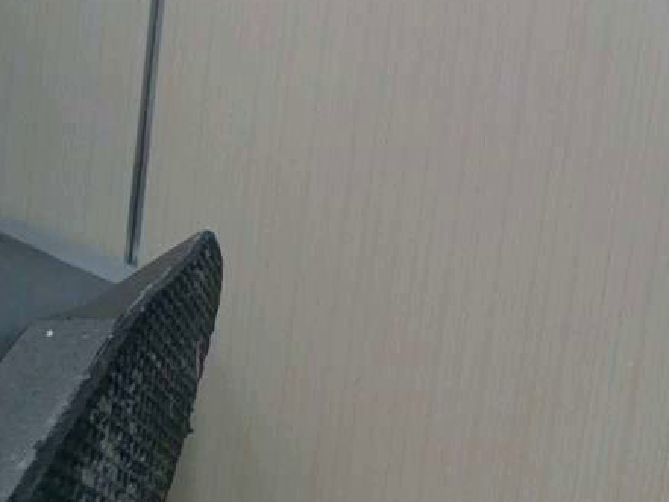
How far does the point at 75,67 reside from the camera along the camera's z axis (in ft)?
3.70

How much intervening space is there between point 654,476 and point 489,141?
327 mm

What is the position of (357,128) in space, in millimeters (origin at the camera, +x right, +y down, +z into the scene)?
(31, -112, 908)

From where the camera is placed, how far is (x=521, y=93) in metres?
0.79

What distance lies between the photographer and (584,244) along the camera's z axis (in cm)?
76.6

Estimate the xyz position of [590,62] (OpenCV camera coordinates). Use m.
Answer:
(0.272, -0.150, 0.747)

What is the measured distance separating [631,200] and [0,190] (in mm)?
945

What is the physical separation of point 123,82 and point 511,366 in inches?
24.36

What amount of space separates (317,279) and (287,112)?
163 mm

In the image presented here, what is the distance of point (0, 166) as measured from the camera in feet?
4.00

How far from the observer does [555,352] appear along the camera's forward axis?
0.79 m

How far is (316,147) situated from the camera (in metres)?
0.94

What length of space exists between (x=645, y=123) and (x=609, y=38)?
0.08 metres

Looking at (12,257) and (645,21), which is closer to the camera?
(645,21)

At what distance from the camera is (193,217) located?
105.5 centimetres

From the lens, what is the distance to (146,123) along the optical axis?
42.25 inches

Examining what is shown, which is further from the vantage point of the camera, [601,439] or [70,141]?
[70,141]

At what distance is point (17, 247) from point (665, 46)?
83.2cm

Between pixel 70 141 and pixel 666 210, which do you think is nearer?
pixel 666 210

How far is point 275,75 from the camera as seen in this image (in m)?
0.96

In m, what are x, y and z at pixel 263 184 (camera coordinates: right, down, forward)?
(-0.086, -0.064, 0.980)
